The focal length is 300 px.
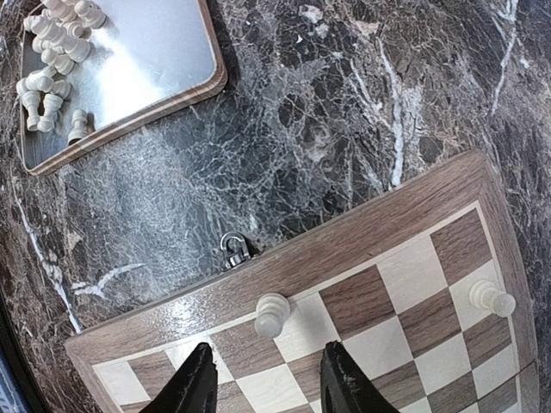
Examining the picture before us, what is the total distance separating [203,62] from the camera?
0.545ft

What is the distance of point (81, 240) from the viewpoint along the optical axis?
7.05 inches

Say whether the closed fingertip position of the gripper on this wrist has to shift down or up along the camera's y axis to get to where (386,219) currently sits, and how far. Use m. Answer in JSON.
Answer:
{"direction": "up", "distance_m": 0.046}

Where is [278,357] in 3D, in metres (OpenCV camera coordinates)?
(0.005, 0.077, 0.138)

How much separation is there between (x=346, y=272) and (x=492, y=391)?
134mm

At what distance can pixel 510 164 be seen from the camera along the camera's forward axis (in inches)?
5.69

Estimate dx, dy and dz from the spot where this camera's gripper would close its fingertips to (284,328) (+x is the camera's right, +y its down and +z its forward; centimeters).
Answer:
(0.8, 0.8, 4.4)

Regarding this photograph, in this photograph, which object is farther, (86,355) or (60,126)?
(60,126)

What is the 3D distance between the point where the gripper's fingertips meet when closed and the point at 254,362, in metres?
0.06

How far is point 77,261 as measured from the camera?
180 mm

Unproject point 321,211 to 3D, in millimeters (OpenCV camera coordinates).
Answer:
(29, 2, 160)

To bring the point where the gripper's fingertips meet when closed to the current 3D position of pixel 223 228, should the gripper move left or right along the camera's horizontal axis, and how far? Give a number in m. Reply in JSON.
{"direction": "left", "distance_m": 0.026}

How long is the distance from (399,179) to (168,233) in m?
0.14

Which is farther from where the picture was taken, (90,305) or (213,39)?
(90,305)

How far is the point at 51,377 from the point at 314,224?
268mm

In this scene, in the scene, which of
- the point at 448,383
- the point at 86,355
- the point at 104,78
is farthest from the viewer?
the point at 104,78

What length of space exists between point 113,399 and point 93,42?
0.26 meters

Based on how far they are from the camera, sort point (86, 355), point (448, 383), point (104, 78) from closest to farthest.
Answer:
point (448, 383) < point (86, 355) < point (104, 78)

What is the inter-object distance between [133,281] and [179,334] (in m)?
0.05

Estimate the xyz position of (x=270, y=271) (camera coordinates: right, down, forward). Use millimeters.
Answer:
(1, 31, 139)

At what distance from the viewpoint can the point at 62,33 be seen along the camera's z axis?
0.15m

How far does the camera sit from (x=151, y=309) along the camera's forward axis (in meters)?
0.15

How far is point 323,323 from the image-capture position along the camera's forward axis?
136 mm

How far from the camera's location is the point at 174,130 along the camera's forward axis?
17.0 cm

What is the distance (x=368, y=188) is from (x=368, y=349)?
0.09 meters

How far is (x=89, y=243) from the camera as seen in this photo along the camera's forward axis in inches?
7.02
